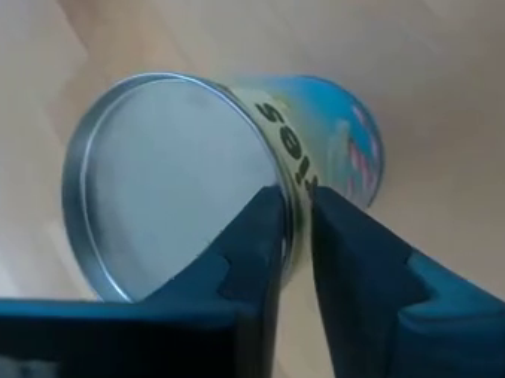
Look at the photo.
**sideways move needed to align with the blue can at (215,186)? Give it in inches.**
0.7 inches left

